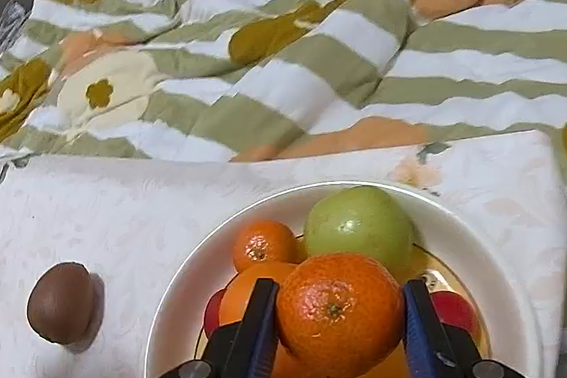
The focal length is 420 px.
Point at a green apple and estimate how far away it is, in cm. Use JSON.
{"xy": [356, 218], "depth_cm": 19.4}
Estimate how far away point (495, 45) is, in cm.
58.6
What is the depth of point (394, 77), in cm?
59.8
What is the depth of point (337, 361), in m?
0.099
